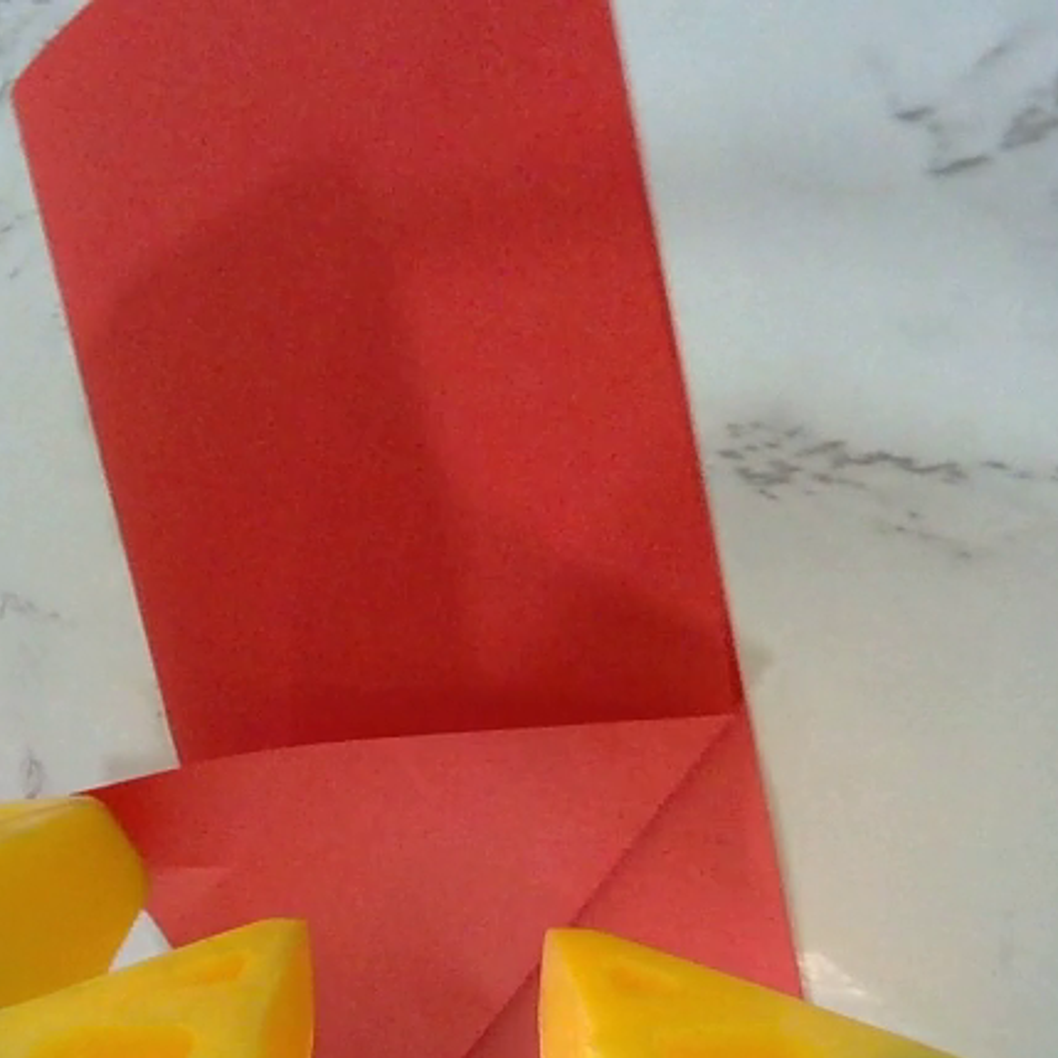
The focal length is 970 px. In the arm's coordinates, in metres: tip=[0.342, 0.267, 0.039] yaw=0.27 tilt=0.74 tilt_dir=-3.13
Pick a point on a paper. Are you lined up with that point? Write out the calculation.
Paper: at (356, 257)
Spot straight below the gripper: (575, 873)
Error right in the picture ≈ -0.032 m
Error up in the picture ≈ 0.069 m
Picture right, in the arm's axes = (cos(yaw), sin(yaw)) = (cos(0.27), sin(0.27)) = (0.964, 0.267)
Picture up, in the arm's axes = (-sin(yaw), cos(yaw)) = (-0.267, 0.964)
Move = error right × picture right + error up × picture up = -0.032 × (0.964, 0.267) + 0.069 × (-0.267, 0.964) = (-0.049, 0.058) m
New position = tip + move = (0.342, 0.267) + (-0.049, 0.058) = (0.293, 0.325) m
Length of the move = √((-0.049)² + 0.058²) = 0.076 m
Lined up (within 0.02 m)? 0.076 ≥ 0.02, so no
